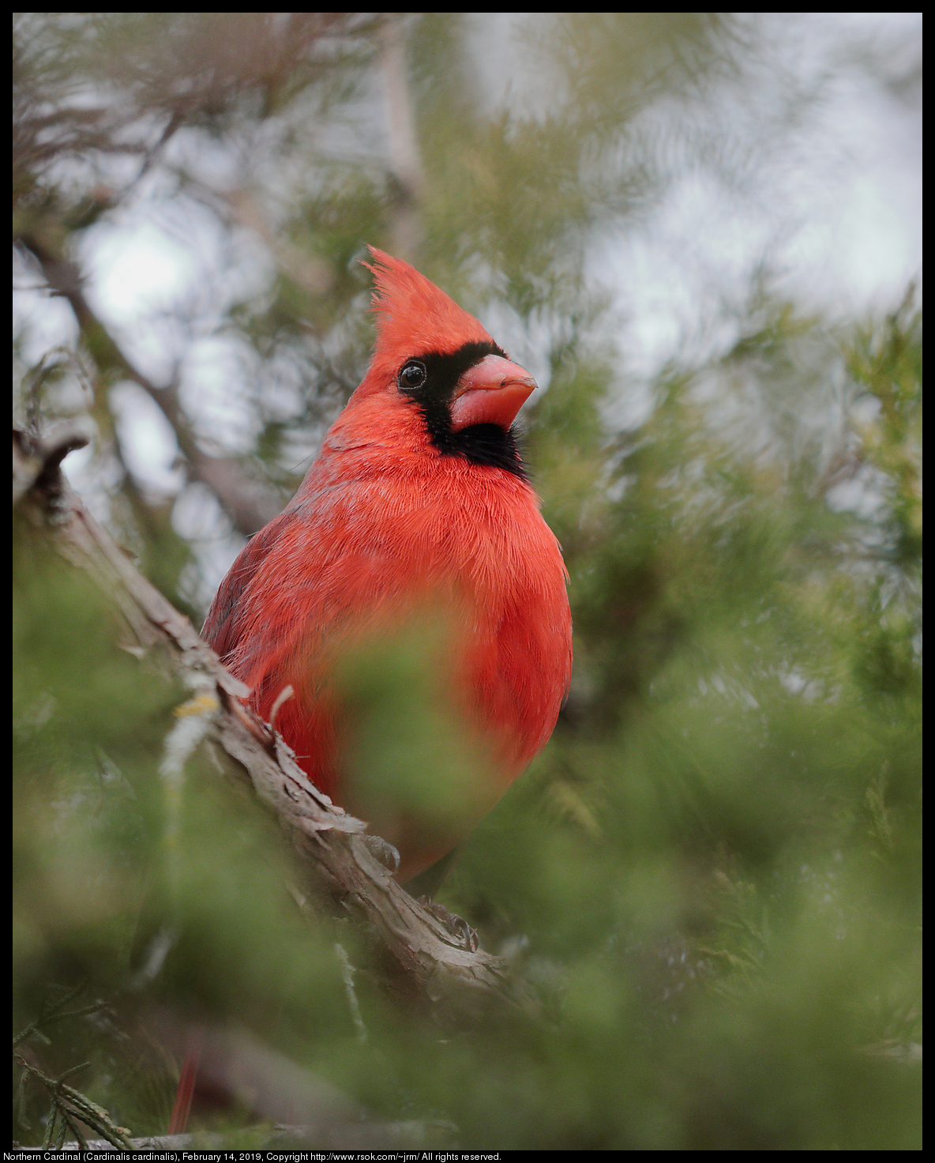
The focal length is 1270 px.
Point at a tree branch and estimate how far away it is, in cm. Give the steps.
Pixel: (273, 770)
Edges: (17, 435), (478, 1012)
Size in the image = √((478 − 17)² + (1012 − 435)²) = 739 px
Real size ≈ 16.5 cm
Depth = focal length × real size / size in the image = 1270 × 16.5 / 739 = 28.4 cm
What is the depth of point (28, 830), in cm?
23.4
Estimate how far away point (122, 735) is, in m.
0.218
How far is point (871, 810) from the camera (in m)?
0.254
